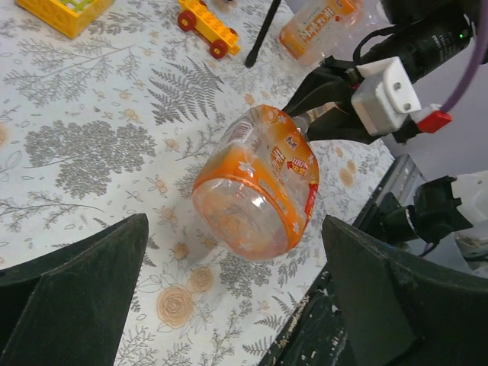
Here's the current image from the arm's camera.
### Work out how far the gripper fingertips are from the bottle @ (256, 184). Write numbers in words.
Nine centimetres.

